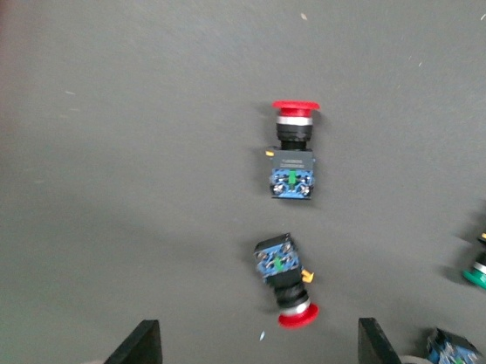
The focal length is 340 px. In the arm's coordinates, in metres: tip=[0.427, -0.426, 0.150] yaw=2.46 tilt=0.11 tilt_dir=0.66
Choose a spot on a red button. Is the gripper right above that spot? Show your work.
Red button: pixel (287, 282)
Spot straight below the gripper: (273, 256)
Gap right in the picture: about 0.011 m
Gap up in the picture: about -0.025 m
Picture right, in the arm's axes = (cos(yaw), sin(yaw)) = (cos(2.46), sin(2.46)) = (-0.777, 0.630)
Picture up, in the arm's axes = (-sin(yaw), cos(yaw)) = (-0.630, -0.777)
Move = gap right * picture right + gap up * picture up = 0.011 * (-0.777, 0.630) + (-0.025) * (-0.630, -0.777) = (0.007, 0.026) m
Target = tip + move = (0.427, -0.426) + (0.007, 0.026) = (0.434, -0.400) m
Distance to move = sqrt(0.007^2 + 0.026^2) = 0.027 m
Lined up (within 0.02 m)? 0.027 >= 0.02, so no
